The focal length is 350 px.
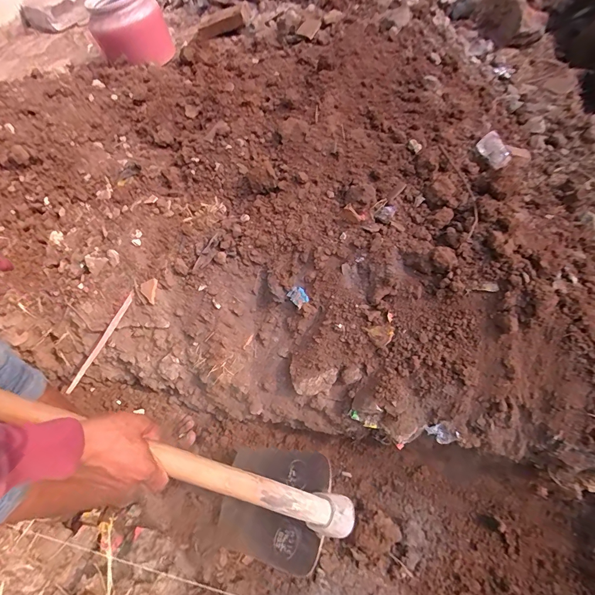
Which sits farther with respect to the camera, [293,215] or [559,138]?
[559,138]

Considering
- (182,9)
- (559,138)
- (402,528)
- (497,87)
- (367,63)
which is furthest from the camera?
(182,9)

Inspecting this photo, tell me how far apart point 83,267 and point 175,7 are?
1.540 meters

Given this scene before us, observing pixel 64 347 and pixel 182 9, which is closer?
pixel 64 347

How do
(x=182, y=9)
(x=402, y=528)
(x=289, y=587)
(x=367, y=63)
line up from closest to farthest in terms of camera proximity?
(x=289, y=587)
(x=402, y=528)
(x=367, y=63)
(x=182, y=9)

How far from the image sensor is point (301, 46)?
1.150m

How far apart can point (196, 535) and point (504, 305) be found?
669 millimetres

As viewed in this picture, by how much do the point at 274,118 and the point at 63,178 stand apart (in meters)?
0.515

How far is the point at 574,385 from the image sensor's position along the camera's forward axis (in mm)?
587

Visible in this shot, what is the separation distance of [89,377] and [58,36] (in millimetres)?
1708

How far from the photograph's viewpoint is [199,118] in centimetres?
81.4

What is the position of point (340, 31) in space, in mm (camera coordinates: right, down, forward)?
(133, -829, 1084)

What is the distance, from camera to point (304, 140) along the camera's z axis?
70.3 centimetres

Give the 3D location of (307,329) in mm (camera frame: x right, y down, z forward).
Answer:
(20, 63, 687)

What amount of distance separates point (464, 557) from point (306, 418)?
0.426 metres

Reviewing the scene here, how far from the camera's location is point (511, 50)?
3.720ft

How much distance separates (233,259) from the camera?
2.287 ft

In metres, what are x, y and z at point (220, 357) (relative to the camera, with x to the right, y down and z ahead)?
(-0.156, 0.121, 0.707)

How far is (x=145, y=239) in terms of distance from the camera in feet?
2.451

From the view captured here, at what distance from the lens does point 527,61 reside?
1109 mm

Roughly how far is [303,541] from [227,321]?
401 millimetres

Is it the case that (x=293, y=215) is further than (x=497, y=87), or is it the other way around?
(x=497, y=87)

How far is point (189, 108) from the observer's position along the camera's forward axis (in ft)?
2.714
